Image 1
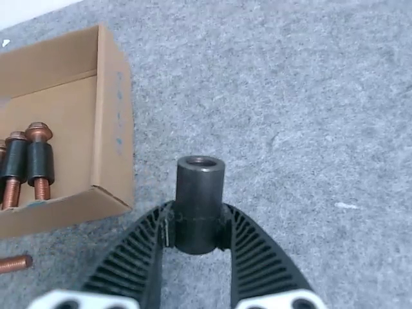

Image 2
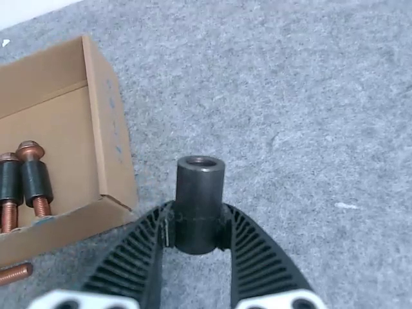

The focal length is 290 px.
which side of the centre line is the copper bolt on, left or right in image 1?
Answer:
Left.
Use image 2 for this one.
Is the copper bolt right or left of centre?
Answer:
Left.
